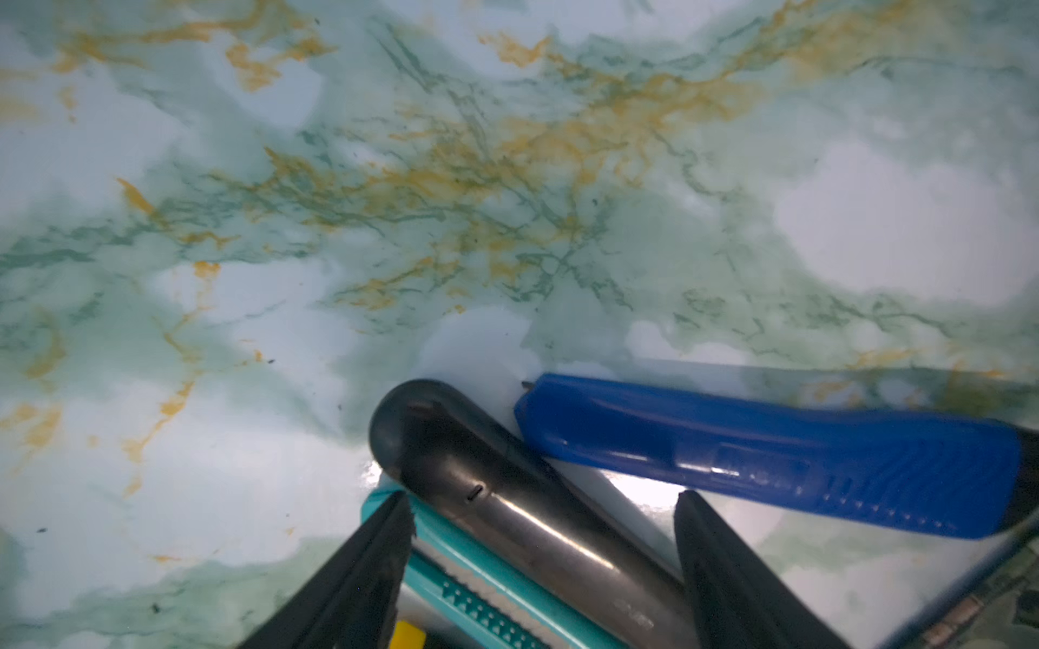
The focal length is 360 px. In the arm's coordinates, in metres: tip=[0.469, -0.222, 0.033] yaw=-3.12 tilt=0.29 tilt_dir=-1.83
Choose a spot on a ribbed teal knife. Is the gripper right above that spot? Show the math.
Ribbed teal knife: pixel (477, 596)
Spot straight below the gripper: (535, 502)
Error right in the picture ≈ -0.018 m
Error up in the picture ≈ -0.039 m
Picture right, in the arm's axes = (cos(yaw), sin(yaw)) = (cos(-3.12), sin(-3.12)) = (-1.000, -0.022)
Picture up, in the arm's axes = (-sin(yaw), cos(yaw)) = (0.022, -1.000)
Move = error right · picture right + error up · picture up = -0.018 · (-1.000, -0.022) + (-0.039) · (0.022, -1.000) = (0.017, 0.039) m
New position = tip + move = (0.469, -0.222) + (0.017, 0.039) = (0.486, -0.183) m
Distance to move = √(0.017² + 0.039²) = 0.043 m
Lined up (within 0.02 m)? 0.043 ≥ 0.02, so no
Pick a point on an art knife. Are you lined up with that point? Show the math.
Art knife: pixel (506, 505)
Spot straight below the gripper: (535, 502)
Error right in the picture ≈ -0.008 m
Error up in the picture ≈ 0.000 m
Picture right, in the arm's axes = (cos(yaw), sin(yaw)) = (cos(-3.12), sin(-3.12)) = (-1.000, -0.022)
Picture up, in the arm's axes = (-sin(yaw), cos(yaw)) = (0.022, -1.000)
Move = error right · picture right + error up · picture up = -0.008 · (-1.000, -0.022) + 0.000 · (0.022, -1.000) = (0.008, 0.000) m
New position = tip + move = (0.469, -0.222) + (0.008, 0.000) = (0.477, -0.222) m
Distance to move = √(0.008² + 0.000²) = 0.008 m
Lined up (within 0.02 m)? 0.008 < 0.02, so yes
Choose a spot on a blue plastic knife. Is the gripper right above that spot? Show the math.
Blue plastic knife: pixel (759, 450)
Spot straight below the gripper: (535, 502)
Error right in the picture ≈ 0.062 m
Error up in the picture ≈ 0.011 m
Picture right, in the arm's axes = (cos(yaw), sin(yaw)) = (cos(-3.12), sin(-3.12)) = (-1.000, -0.022)
Picture up, in the arm's axes = (-sin(yaw), cos(yaw)) = (0.022, -1.000)
Move = error right · picture right + error up · picture up = 0.062 · (-1.000, -0.022) + 0.011 · (0.022, -1.000) = (-0.062, -0.012) m
New position = tip + move = (0.469, -0.222) + (-0.062, -0.012) = (0.407, -0.234) m
Distance to move = √((-0.062)² + (-0.012)²) = 0.063 m
Lined up (within 0.02 m)? 0.063 ≥ 0.02, so no
